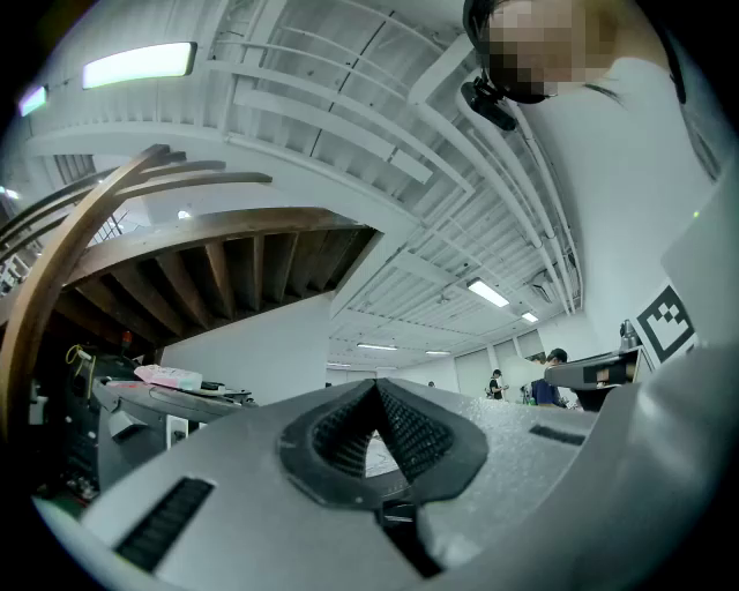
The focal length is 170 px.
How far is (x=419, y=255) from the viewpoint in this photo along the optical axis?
6.827ft

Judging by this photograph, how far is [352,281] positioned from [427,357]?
497.9 cm

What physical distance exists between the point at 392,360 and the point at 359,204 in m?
5.745

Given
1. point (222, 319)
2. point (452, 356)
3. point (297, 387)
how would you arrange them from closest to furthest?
1. point (222, 319)
2. point (297, 387)
3. point (452, 356)

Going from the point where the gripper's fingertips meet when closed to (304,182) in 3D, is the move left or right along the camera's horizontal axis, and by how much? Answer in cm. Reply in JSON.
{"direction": "left", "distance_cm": 46.8}

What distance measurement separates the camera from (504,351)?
15.467 ft

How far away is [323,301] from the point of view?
2373 millimetres

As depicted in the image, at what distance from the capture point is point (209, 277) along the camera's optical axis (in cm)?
94.2

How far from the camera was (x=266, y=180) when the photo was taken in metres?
0.966

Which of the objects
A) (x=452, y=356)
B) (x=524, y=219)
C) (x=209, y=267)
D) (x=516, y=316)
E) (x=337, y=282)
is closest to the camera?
(x=209, y=267)

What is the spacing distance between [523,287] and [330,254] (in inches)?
139.21

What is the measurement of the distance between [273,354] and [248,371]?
31.6cm

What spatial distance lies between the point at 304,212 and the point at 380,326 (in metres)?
3.069

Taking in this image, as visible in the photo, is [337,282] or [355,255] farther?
[337,282]

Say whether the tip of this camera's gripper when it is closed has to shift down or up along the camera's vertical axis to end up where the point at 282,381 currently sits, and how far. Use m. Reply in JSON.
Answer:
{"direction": "down", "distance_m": 0.927}

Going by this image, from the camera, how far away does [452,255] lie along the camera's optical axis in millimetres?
2070

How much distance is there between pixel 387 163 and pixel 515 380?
6.232 metres

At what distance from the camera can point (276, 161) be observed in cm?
88.2

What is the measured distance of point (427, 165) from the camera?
1150 mm

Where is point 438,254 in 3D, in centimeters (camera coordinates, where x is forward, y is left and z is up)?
(206.4, -83.1, 49.2)

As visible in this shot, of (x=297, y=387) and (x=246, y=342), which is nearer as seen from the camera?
(x=246, y=342)

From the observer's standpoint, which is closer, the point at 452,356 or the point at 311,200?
the point at 311,200

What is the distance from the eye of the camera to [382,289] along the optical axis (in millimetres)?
2686

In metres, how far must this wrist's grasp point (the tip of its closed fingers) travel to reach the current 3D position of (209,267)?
1.264

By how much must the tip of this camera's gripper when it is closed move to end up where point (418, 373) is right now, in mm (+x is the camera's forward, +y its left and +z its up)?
(6042, -1778, -2965)

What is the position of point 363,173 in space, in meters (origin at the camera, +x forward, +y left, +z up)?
(1.239, 0.066, 0.968)

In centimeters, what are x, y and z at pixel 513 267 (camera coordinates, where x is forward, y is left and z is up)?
(223.8, -218.1, 41.2)
